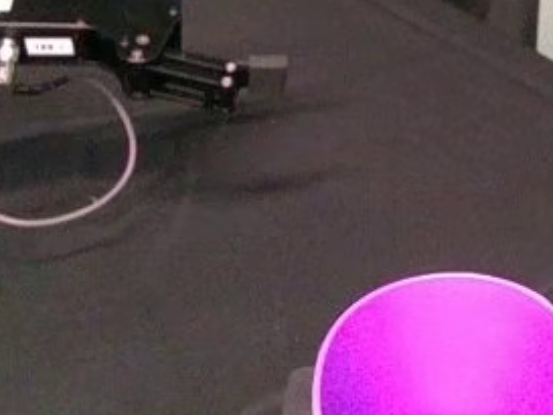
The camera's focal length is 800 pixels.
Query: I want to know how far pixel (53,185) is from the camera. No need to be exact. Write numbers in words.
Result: Forty-eight centimetres
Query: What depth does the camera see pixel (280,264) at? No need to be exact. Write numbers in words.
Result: Forty centimetres
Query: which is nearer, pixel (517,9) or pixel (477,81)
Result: Pixel (477,81)
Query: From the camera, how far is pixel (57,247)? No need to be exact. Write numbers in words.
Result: Forty-three centimetres
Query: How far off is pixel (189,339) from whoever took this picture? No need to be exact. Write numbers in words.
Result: Thirty-six centimetres
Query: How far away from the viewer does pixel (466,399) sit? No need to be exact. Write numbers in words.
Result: Seventeen centimetres
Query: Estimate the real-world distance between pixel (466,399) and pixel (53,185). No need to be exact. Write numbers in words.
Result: Thirty-six centimetres
